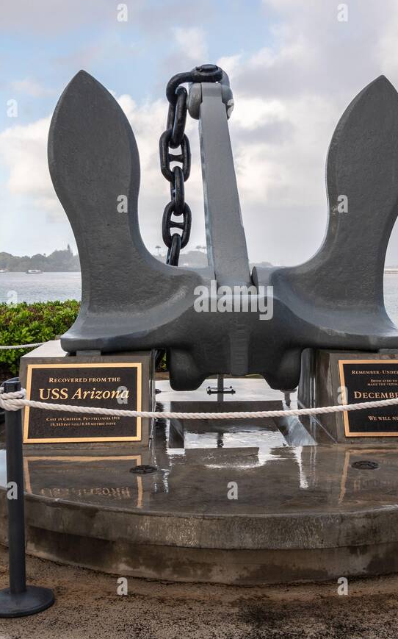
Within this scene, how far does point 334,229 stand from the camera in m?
4.33

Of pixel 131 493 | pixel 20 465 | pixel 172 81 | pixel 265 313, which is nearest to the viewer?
pixel 20 465

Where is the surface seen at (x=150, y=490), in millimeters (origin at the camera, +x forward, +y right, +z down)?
(3038, -206, 725)

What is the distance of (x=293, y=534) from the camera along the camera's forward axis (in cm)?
265

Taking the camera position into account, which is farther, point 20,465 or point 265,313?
point 265,313

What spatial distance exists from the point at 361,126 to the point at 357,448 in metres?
1.86

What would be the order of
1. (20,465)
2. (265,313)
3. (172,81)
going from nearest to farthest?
(20,465)
(265,313)
(172,81)

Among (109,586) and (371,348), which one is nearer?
(109,586)

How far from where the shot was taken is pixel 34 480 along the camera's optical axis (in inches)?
126

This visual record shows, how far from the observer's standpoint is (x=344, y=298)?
14.4 ft

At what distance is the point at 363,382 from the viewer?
4.02 metres

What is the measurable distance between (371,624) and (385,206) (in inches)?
102

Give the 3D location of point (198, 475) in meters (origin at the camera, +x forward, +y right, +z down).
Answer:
(3.31, 0.00, 0.72)

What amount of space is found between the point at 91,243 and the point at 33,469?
4.68ft

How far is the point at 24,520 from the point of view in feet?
9.02

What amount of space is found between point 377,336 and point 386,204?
2.62 ft

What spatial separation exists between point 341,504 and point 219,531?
20.1 inches

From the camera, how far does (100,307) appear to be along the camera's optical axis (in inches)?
170

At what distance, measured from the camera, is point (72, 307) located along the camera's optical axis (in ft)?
29.7

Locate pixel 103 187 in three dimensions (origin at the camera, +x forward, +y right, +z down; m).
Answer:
(4.17, -0.55, -0.76)

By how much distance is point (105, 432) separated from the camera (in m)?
3.82

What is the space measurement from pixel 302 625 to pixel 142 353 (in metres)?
2.08

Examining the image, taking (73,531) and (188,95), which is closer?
(73,531)
